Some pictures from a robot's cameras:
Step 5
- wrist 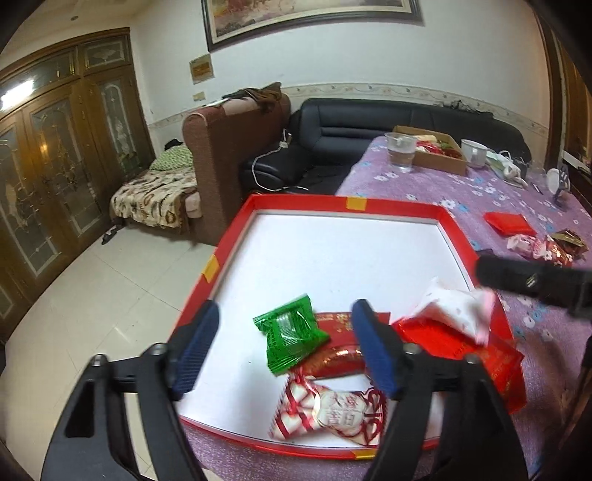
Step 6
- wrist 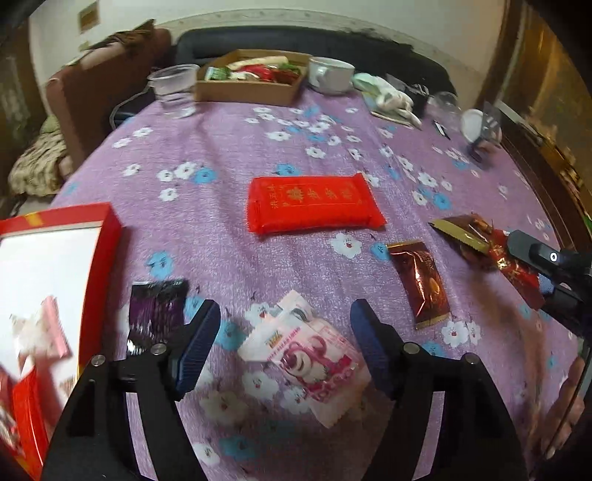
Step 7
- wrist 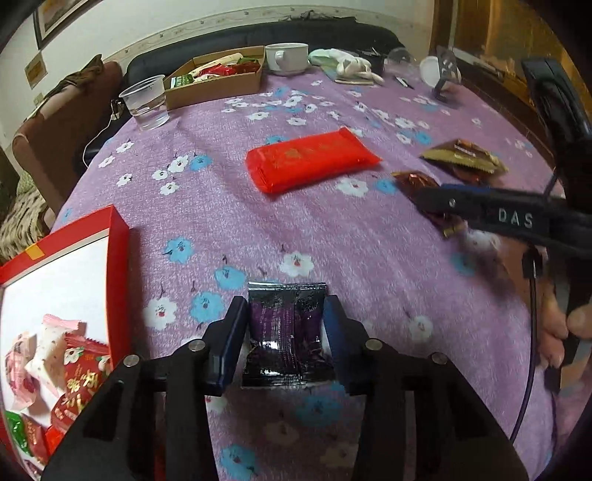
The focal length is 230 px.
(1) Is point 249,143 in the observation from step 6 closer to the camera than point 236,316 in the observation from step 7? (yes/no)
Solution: no
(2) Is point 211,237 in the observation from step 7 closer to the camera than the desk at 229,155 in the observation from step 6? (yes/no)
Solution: yes
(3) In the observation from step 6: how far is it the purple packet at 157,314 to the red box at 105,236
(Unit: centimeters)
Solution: 7.6 cm
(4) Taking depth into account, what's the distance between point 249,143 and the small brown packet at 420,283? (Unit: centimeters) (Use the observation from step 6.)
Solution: 21.4 cm
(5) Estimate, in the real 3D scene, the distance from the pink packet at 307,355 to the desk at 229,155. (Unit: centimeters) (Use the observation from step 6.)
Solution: 19.7 cm
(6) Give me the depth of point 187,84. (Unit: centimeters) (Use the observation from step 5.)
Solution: 187.5 cm
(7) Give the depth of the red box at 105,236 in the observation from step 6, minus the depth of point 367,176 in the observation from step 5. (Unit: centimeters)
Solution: -25.2 cm
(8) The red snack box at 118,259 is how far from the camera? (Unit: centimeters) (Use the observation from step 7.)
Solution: 12.8 cm
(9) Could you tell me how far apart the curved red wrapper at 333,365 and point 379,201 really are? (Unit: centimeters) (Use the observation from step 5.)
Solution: 20.4 cm
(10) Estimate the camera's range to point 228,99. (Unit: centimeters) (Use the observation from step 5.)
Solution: 109.7 cm
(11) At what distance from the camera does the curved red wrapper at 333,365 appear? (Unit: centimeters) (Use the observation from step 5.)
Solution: 12.1 cm
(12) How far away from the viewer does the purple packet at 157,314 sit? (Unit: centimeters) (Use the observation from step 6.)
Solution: 11.7 cm
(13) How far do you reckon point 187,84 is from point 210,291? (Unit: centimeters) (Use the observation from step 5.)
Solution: 264.0 cm
